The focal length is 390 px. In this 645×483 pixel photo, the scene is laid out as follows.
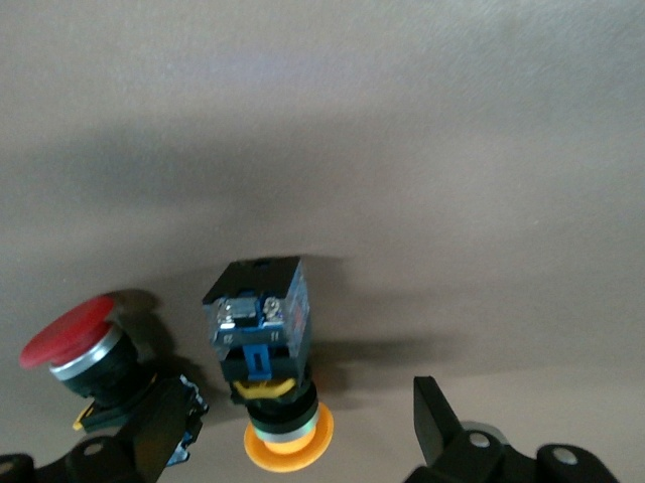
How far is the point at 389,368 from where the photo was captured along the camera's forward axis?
17.4 centimetres

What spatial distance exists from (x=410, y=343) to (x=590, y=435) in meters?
0.096

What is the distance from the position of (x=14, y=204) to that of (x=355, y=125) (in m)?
0.144

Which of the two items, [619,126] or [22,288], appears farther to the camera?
[22,288]

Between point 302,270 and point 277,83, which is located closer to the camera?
point 277,83

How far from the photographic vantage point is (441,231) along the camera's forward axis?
0.148 meters

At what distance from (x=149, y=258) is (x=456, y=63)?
0.139 meters

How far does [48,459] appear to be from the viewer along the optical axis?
0.221 meters

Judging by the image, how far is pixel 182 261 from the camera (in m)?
0.164

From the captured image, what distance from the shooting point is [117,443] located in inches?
4.22

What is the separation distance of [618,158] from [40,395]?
0.921 ft

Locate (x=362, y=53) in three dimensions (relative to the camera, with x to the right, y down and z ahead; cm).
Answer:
(1.2, -6.2, 12.8)

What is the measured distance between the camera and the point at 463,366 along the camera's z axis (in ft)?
0.558

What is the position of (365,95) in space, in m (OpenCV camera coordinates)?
(0.014, -0.050, 0.132)

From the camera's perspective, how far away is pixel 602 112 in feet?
0.416

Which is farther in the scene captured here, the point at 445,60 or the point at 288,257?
the point at 288,257

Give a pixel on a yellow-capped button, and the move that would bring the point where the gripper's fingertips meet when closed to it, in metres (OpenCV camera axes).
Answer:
[264, 352], offset (-0.009, -0.023, -0.033)

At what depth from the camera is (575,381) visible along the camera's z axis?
16.7 centimetres
